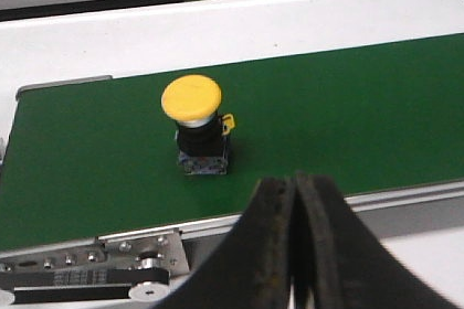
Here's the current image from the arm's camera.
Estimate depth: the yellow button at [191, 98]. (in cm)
35.4 centimeters, roughly.
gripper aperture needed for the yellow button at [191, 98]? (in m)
I'd say 0.039 meters.
